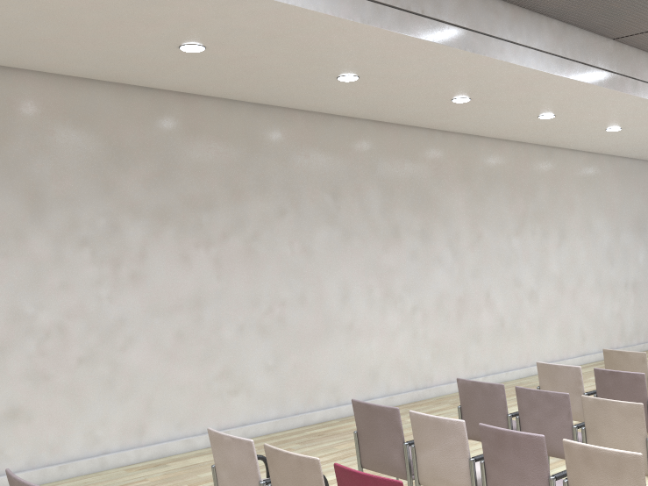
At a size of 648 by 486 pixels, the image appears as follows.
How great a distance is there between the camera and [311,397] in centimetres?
872

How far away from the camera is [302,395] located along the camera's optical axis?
28.3ft

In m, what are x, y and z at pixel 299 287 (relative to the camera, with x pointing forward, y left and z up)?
(8.63, 0.27, -0.49)

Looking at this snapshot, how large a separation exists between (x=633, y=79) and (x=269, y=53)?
13.7ft

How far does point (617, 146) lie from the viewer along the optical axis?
12450 mm

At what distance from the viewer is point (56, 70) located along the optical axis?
656 cm

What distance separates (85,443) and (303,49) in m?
3.91

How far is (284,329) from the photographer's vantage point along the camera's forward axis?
8468 mm

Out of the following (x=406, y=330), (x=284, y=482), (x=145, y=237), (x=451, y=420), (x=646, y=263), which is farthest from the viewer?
(x=646, y=263)

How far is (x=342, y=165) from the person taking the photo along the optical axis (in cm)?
912

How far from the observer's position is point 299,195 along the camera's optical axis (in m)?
8.65

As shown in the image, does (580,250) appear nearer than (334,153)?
No

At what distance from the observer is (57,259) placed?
22.0ft

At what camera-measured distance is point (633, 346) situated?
1406 cm

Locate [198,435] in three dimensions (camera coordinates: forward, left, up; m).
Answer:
(7.65, 1.24, -1.91)

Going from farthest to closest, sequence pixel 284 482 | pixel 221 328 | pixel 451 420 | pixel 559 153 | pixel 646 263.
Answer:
pixel 646 263 > pixel 559 153 > pixel 221 328 > pixel 451 420 > pixel 284 482

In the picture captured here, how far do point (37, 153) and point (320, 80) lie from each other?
101 inches

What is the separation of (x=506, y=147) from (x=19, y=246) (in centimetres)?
734

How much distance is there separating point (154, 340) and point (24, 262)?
4.81 feet

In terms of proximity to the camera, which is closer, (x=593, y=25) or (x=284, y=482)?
(x=284, y=482)

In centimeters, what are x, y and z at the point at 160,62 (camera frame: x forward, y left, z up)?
(636, 134, 147)

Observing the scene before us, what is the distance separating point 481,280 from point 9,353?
6.69m

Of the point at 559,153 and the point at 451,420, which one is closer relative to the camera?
the point at 451,420
